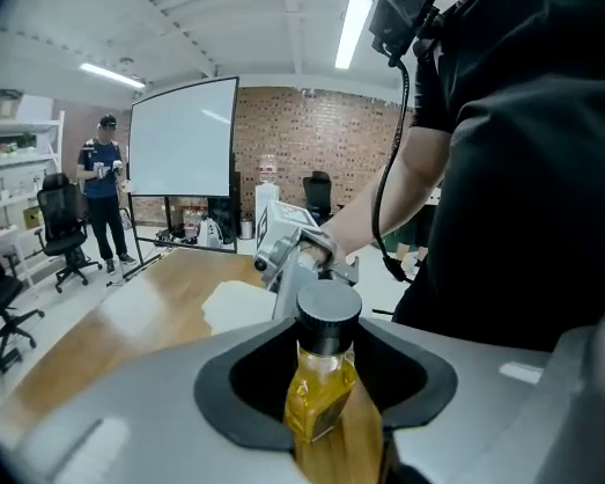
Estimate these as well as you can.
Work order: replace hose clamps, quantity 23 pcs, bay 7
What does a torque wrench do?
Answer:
It tightens a bolt or nut to a set torque.
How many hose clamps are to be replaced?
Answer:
23 pcs
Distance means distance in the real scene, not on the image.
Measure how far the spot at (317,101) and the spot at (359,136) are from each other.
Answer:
Approximately 2.9 ft
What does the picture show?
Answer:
A gripper's view of a bottle of yellow liquid in a room with two people, office chairs and a brick wall.
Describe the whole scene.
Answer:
A small bottle of yellow liquid with a black lid is held between dark gripper jaws above a wooden surface. A person in black stands close by on the right, and another person in a cap stands farther back on the left. Behind them are a large white screen, black office chairs, shelves and a brick wall.
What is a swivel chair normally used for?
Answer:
Sitting at a desk
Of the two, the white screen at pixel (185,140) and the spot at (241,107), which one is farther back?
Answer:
The spot at (241,107)
